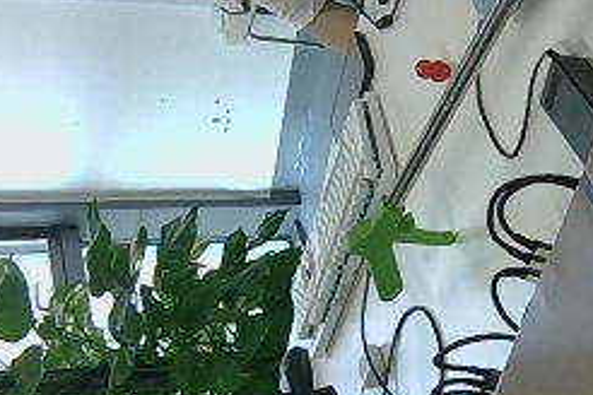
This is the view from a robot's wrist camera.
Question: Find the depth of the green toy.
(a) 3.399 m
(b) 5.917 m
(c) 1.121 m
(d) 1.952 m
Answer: c

